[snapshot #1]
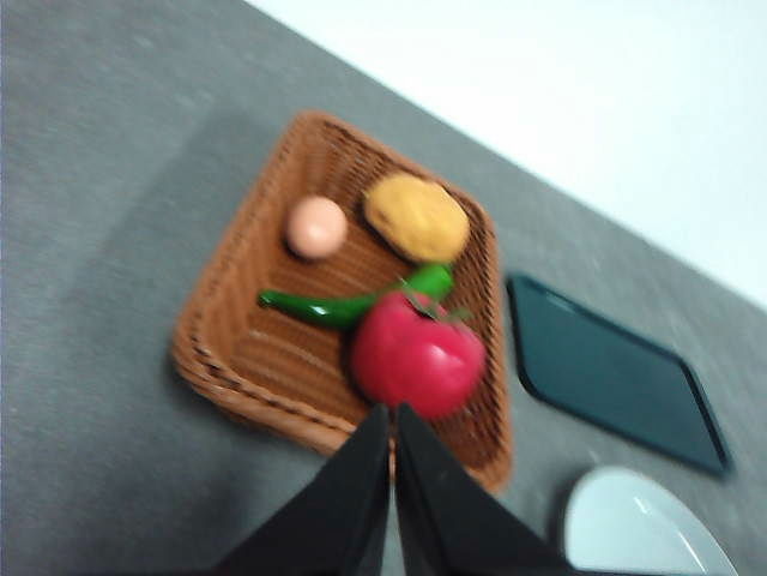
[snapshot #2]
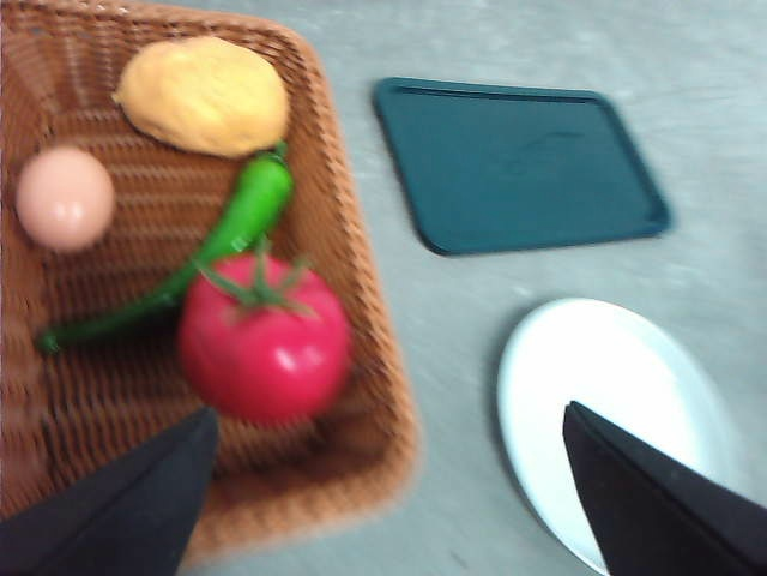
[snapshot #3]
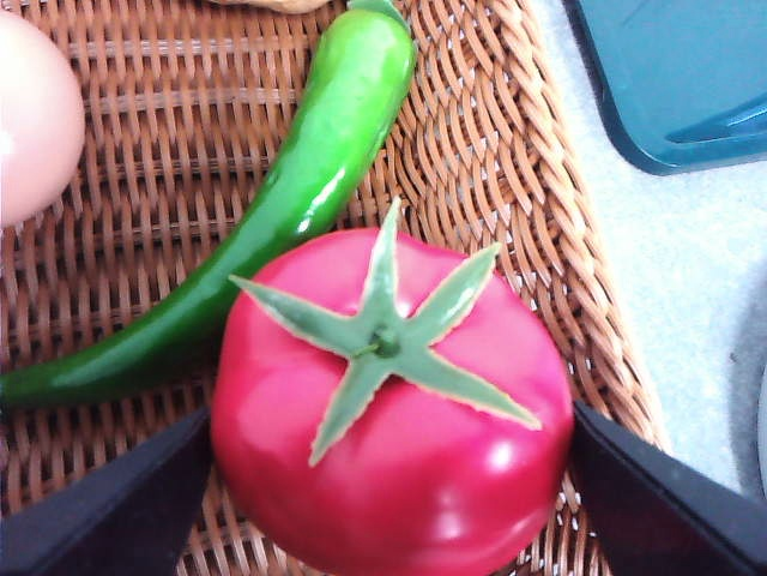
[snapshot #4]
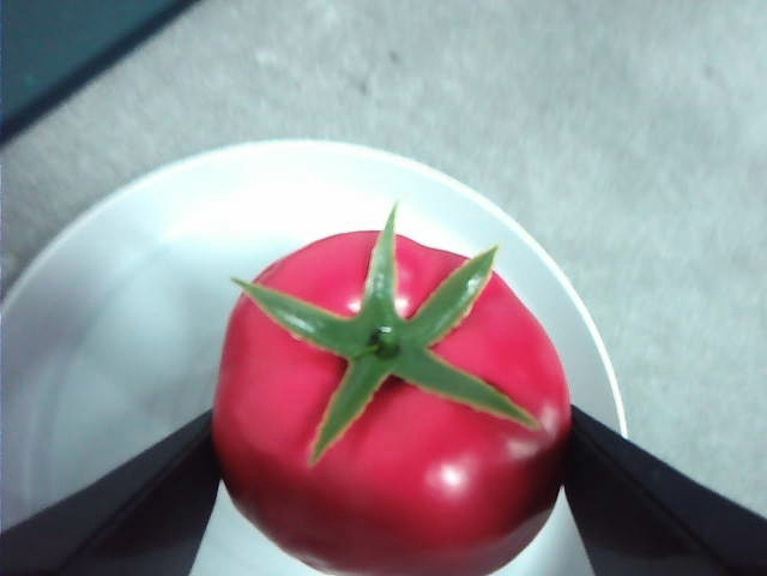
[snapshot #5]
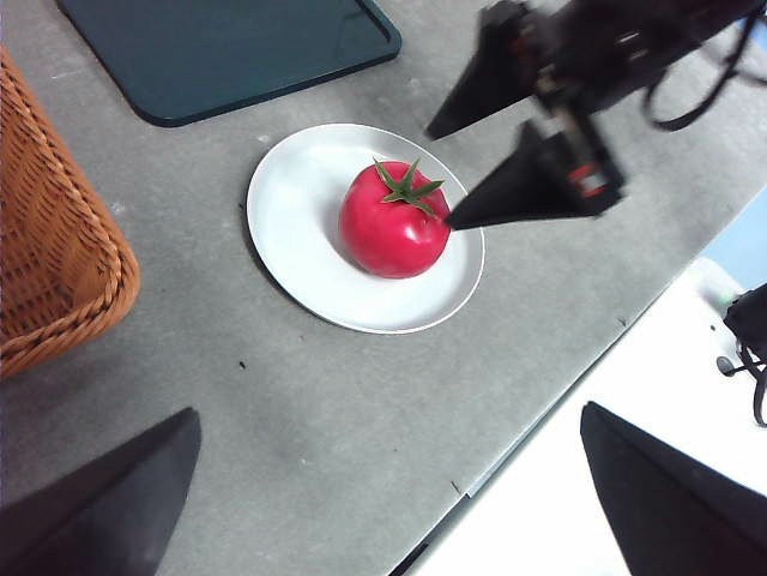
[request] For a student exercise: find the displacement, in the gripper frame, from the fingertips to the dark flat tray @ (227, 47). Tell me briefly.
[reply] Looks like 140mm to the left, 100mm up and 398mm forward.
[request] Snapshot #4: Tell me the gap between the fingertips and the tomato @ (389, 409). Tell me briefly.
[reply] It measures 34mm.
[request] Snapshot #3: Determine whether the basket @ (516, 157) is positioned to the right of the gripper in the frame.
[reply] Yep.
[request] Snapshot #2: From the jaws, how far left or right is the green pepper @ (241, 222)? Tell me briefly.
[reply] Maybe 86mm to the left.
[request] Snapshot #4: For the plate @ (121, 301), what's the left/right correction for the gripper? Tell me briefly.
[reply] My estimate is 86mm to the left.
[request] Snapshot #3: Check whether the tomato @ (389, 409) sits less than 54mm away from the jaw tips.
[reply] Yep.
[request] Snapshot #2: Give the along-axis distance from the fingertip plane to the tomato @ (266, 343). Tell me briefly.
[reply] 108mm ahead.
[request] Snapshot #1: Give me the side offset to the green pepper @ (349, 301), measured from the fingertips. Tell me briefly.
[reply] Maybe 30mm to the left.
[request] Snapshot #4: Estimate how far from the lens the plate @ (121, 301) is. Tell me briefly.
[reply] I'd say 172mm.
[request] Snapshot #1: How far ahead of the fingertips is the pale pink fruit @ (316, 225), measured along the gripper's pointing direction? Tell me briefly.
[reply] 264mm ahead.
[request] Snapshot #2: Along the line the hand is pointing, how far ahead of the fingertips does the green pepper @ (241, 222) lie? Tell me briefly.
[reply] It's 197mm.
